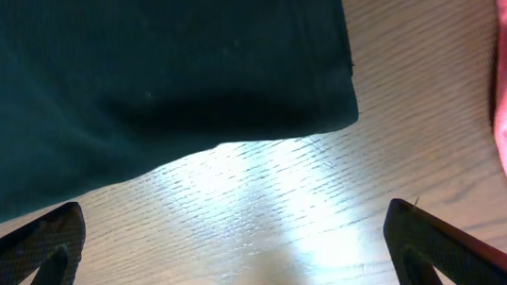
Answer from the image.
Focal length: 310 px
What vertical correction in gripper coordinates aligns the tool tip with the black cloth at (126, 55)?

Up 3.4 centimeters.

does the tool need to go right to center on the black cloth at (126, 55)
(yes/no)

No.

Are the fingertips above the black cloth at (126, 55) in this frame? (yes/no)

No.

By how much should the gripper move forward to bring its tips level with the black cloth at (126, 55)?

8.0 centimeters.

